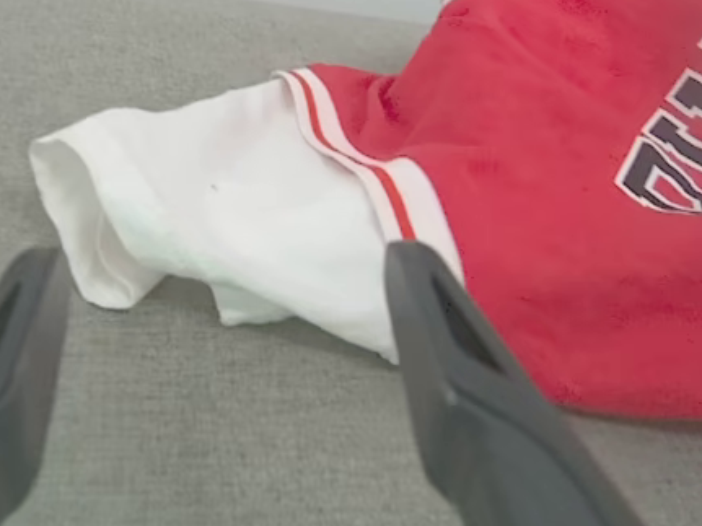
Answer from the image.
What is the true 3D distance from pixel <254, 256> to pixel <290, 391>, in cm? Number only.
3.7
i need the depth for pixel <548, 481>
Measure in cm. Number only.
7.6
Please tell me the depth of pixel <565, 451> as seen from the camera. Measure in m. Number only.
0.078
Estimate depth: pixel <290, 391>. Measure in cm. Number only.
21.2
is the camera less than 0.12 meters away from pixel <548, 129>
No.
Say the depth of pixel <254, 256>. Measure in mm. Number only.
201
